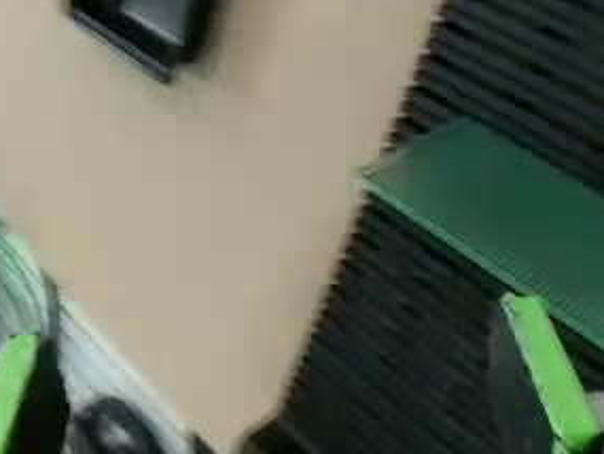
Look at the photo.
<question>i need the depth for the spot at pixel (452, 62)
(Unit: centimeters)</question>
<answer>The spot at pixel (452, 62) lies at roughly 33.0 centimeters from the camera.</answer>
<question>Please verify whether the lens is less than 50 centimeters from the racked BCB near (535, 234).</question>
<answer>yes</answer>
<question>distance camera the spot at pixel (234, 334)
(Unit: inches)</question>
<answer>The estimated depth of the spot at pixel (234, 334) from the camera is 18.9 inches.</answer>
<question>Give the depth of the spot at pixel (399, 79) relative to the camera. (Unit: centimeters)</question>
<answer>In camera coordinates, the spot at pixel (399, 79) has a depth of 37.0 centimeters.</answer>
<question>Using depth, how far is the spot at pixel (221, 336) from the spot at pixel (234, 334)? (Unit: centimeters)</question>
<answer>The Euclidean distance from the spot at pixel (221, 336) to the spot at pixel (234, 334) measures 1.3 centimeters.</answer>
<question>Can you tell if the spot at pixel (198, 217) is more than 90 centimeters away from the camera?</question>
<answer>no</answer>
